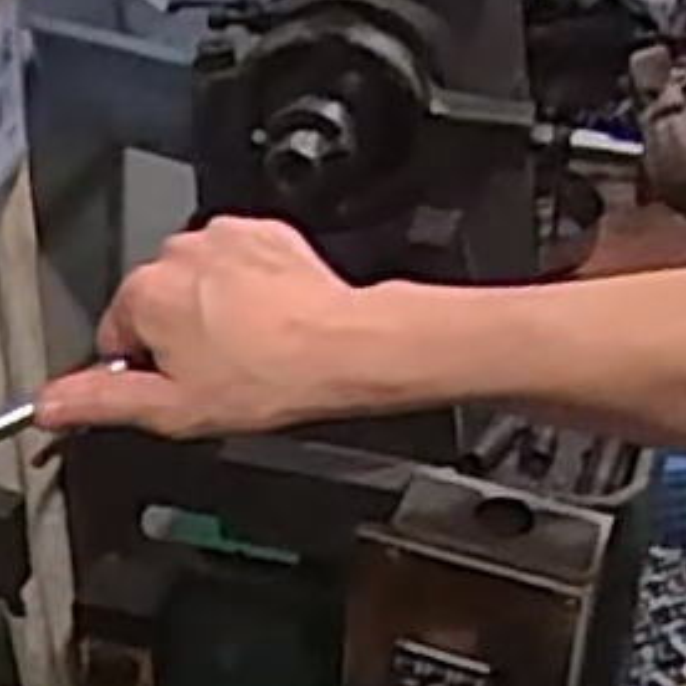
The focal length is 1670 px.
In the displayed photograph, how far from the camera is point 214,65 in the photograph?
0.856 metres

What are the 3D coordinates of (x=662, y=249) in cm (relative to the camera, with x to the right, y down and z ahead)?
(23.0, -6.7, 122.5)

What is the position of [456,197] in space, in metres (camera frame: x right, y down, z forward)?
(0.059, -0.076, 0.890)

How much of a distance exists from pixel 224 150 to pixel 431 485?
0.215 metres

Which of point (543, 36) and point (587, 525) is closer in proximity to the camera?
point (587, 525)

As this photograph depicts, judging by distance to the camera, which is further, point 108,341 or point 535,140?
point 535,140

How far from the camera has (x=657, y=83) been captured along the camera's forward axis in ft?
2.762

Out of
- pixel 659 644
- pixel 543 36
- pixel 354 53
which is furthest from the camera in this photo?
pixel 659 644

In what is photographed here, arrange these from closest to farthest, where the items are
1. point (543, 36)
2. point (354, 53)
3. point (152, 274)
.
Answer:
point (152, 274) < point (354, 53) < point (543, 36)

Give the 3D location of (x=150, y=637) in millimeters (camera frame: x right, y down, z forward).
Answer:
(-121, 185, 1037)

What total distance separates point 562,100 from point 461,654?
16.30 inches

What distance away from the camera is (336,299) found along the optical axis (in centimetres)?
54.9

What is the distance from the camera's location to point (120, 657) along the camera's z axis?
1.039m

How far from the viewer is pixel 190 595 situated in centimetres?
103.7

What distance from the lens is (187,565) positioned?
3.386 ft

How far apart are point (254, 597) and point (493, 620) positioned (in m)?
0.211

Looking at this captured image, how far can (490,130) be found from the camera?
863 mm

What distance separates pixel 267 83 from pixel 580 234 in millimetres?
416

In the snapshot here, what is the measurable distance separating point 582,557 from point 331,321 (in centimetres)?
38.9

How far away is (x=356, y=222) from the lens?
0.900 meters

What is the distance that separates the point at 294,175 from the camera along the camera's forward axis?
2.727 feet

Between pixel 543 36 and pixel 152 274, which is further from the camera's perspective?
pixel 543 36

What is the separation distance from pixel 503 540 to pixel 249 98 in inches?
10.62
